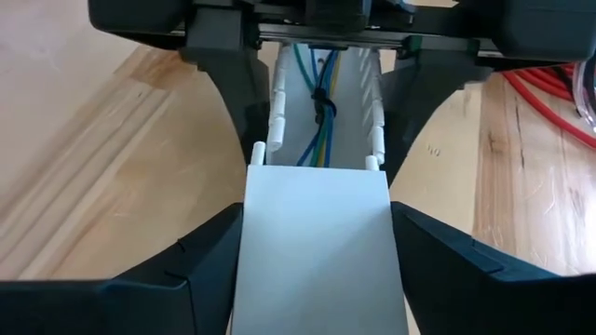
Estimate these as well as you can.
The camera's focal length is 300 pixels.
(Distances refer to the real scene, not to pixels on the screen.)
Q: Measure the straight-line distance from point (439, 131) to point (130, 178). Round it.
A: 7 in
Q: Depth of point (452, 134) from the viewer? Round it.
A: 7 in
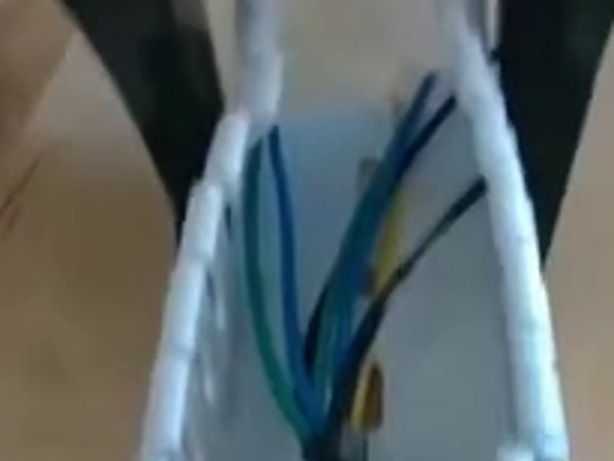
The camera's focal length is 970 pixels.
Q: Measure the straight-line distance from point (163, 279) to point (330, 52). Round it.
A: 3 in
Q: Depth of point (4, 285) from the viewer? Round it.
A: 7 in
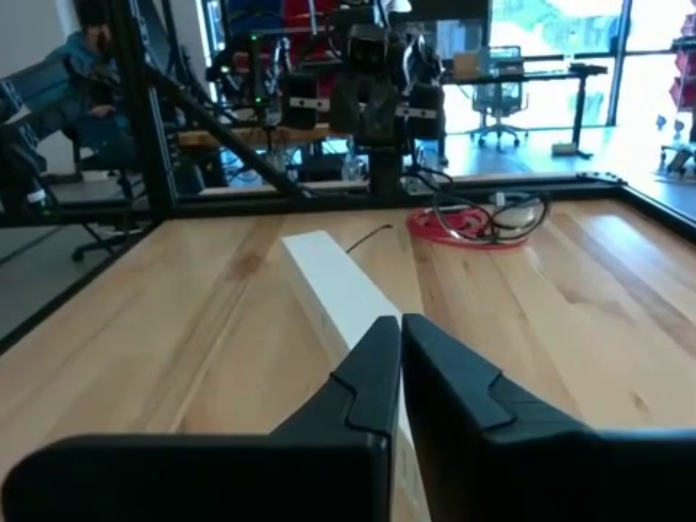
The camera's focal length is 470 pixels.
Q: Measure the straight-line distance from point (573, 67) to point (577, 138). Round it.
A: 23 in
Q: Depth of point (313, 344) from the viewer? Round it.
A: 17 in
